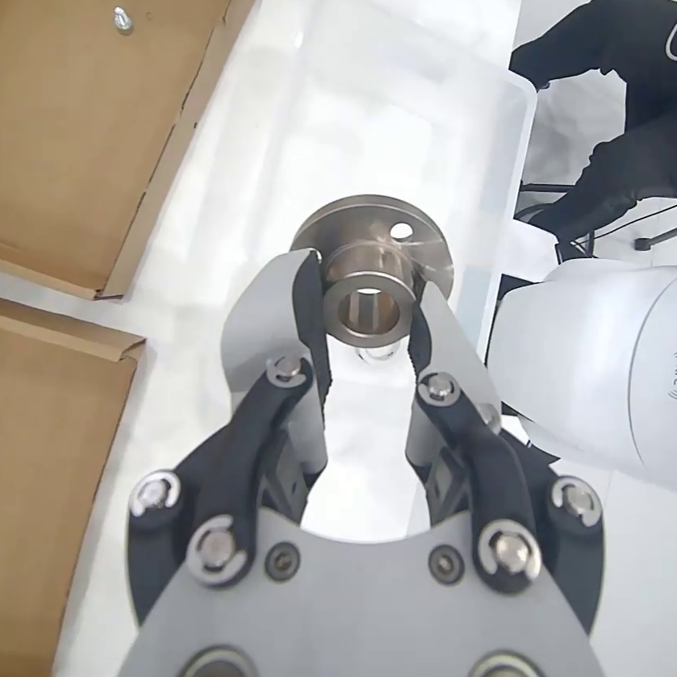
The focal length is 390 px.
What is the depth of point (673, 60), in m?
0.826
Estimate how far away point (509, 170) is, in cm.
32.8
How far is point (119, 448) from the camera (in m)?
0.304
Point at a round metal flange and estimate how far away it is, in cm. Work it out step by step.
Position in the image: (379, 248)
Edges: (324, 289), (444, 237)
Size in pixels = √((444 − 324)² + (289 − 237)²) = 131 px
Actual size ≈ 4.1 cm
Depth = focal length × actual size ÷ size in pixels = 390 × 4.1 ÷ 131 = 12.2 cm
